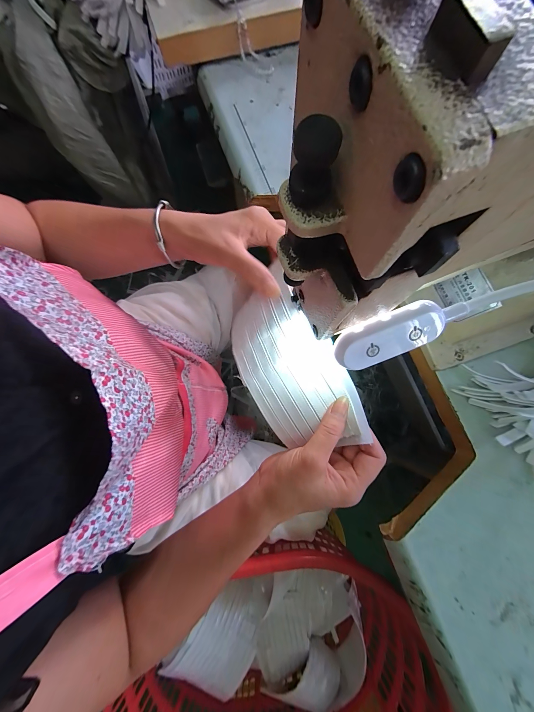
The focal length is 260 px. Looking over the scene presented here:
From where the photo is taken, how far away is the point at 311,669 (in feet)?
1.942

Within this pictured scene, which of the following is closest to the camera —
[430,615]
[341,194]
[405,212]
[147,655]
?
[405,212]

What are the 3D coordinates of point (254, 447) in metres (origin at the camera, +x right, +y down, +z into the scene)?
(-0.026, 0.194, 0.544)

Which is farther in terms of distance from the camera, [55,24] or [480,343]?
[55,24]

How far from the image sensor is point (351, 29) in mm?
58

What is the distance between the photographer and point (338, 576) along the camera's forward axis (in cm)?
68.3

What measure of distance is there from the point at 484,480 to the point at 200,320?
53.7cm

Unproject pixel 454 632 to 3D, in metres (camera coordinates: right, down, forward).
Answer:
(0.234, 0.345, 0.322)

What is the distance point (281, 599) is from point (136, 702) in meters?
0.350

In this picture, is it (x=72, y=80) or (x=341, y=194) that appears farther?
(x=72, y=80)

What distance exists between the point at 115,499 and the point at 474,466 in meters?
0.438

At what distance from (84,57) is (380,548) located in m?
1.644

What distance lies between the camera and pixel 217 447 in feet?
1.573

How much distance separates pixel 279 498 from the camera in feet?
0.763

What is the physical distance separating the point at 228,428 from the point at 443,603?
40.9 cm

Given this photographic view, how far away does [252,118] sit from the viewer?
469 millimetres

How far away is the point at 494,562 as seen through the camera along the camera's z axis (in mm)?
337

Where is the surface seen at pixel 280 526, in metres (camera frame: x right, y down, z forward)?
(0.025, 0.315, 0.476)

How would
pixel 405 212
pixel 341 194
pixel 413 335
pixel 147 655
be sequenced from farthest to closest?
pixel 147 655 → pixel 413 335 → pixel 341 194 → pixel 405 212

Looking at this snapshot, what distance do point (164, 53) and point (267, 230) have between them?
0.492 m

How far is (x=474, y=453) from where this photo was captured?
36.3 cm

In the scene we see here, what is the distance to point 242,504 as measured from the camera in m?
0.255

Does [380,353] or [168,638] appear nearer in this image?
[380,353]
